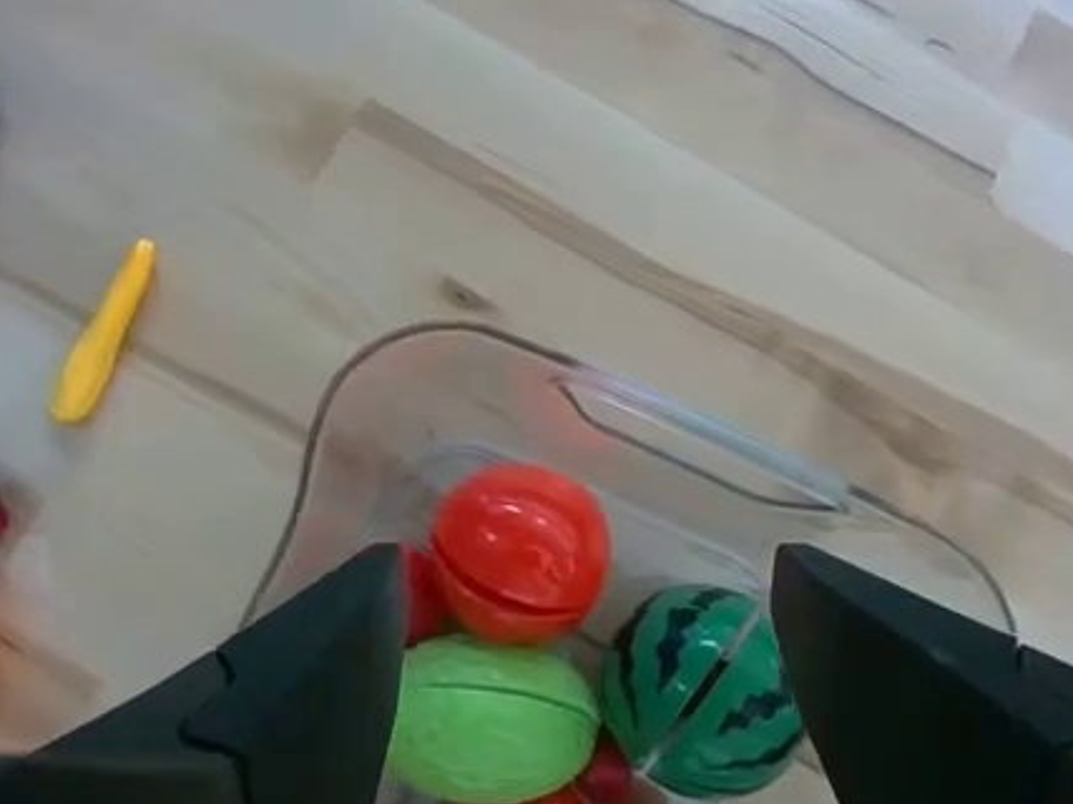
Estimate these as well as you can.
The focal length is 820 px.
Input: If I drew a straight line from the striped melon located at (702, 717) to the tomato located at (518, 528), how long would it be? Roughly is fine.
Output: 7 cm
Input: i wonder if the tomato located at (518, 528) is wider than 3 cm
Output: yes
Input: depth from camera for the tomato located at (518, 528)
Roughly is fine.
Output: 24 cm
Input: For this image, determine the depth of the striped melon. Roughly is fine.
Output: 22 cm
